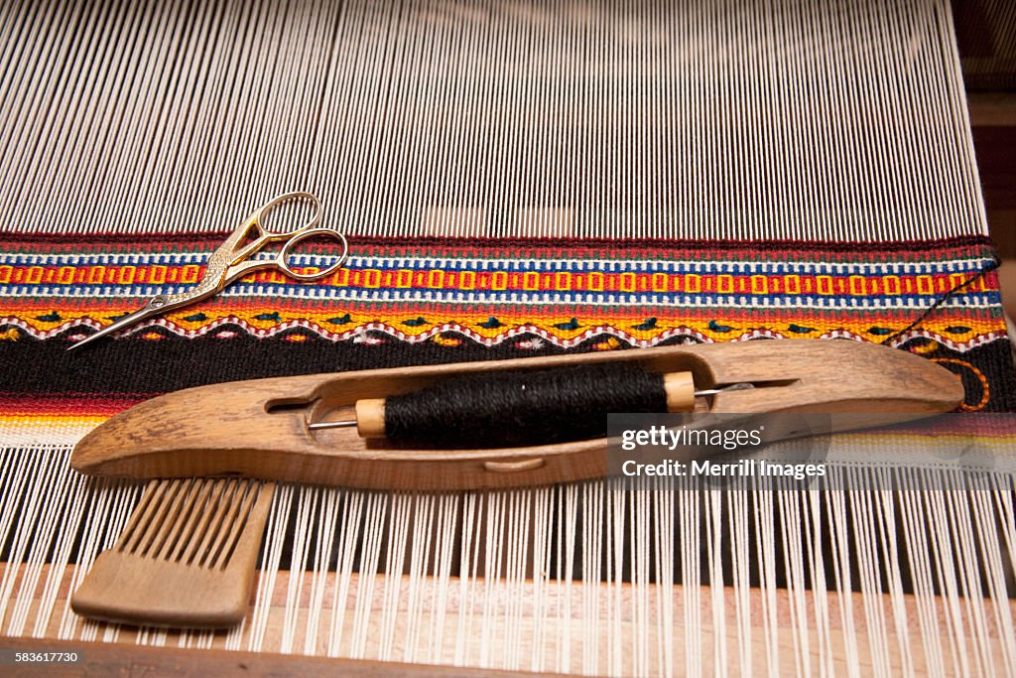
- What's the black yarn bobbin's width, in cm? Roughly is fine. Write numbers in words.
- two centimetres
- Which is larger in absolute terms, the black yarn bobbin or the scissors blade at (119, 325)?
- the black yarn bobbin
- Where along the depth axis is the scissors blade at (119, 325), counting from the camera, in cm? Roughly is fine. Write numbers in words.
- forty-three centimetres
